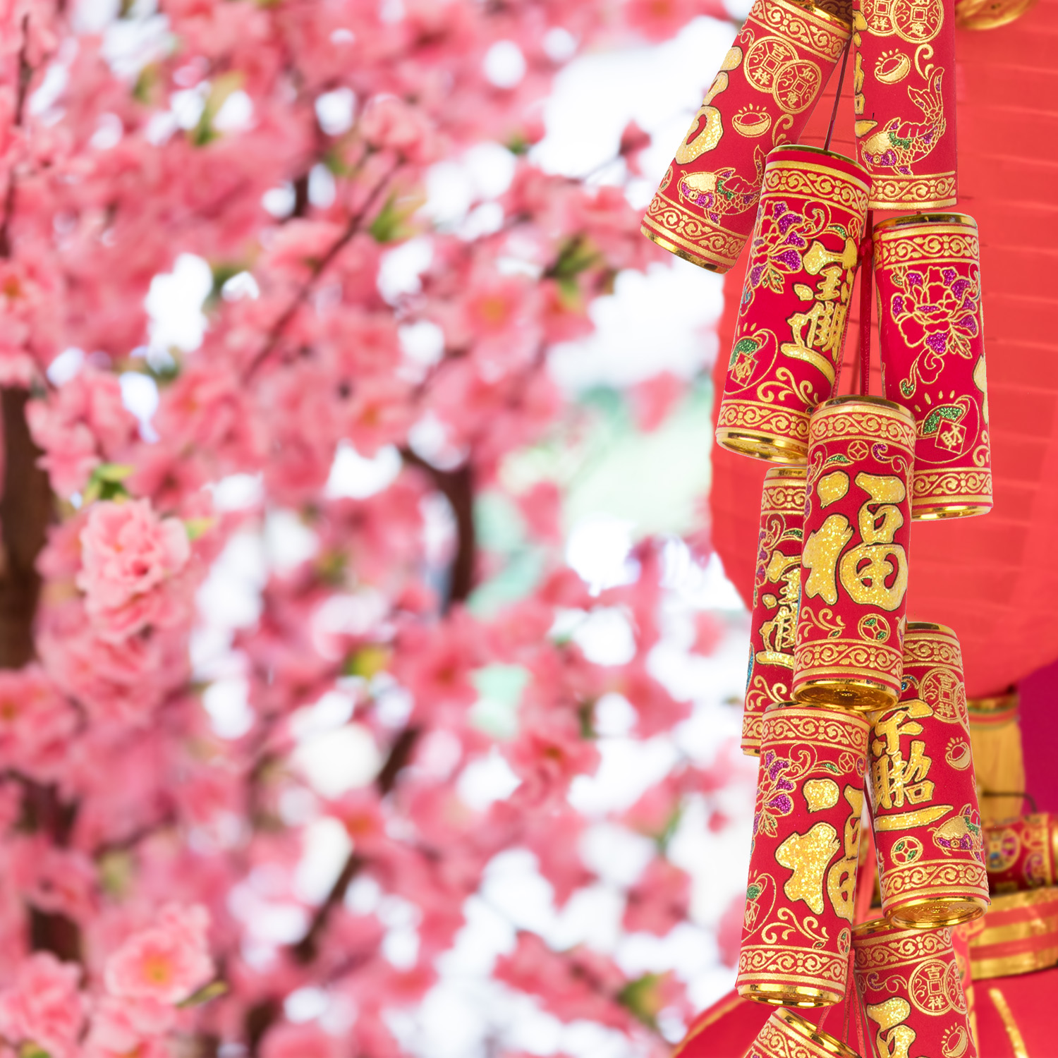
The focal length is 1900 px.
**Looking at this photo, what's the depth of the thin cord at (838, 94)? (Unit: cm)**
63 cm

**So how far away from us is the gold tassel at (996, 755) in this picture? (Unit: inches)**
30 in

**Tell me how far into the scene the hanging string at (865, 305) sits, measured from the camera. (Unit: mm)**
611 mm

